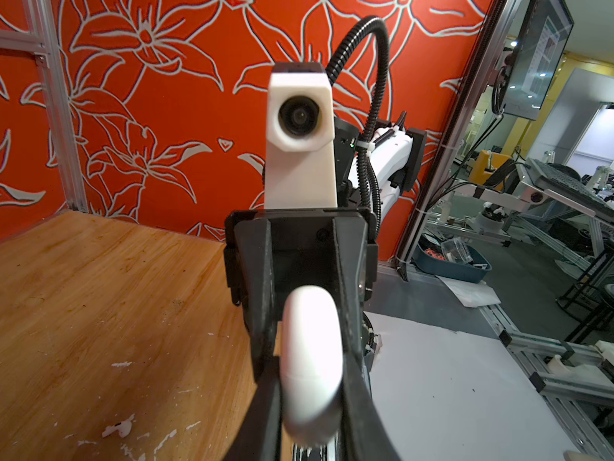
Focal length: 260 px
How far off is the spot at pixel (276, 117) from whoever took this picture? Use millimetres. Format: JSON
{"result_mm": 125}
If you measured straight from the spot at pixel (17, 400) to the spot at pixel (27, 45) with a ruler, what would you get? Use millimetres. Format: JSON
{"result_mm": 683}
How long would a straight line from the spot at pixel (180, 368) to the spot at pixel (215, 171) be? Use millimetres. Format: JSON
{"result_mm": 488}
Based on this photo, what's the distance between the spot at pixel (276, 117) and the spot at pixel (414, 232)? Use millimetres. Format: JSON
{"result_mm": 736}
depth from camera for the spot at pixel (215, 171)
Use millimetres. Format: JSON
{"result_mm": 750}
